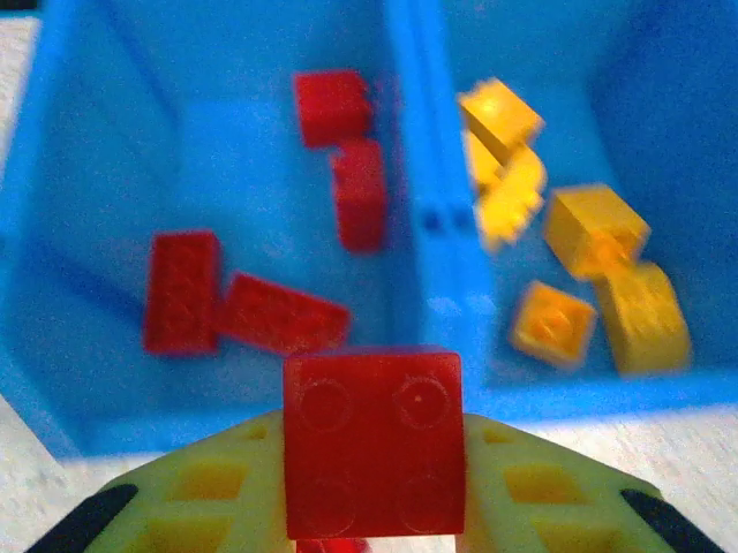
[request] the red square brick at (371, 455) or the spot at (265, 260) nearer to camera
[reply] red square brick at (371, 455)
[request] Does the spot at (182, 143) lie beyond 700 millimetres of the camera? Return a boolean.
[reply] false
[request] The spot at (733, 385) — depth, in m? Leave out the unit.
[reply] 0.184
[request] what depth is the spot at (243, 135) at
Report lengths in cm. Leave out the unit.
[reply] 29.2
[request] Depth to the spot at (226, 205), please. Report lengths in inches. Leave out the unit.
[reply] 10.8
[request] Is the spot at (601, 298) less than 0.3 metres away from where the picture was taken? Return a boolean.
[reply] true
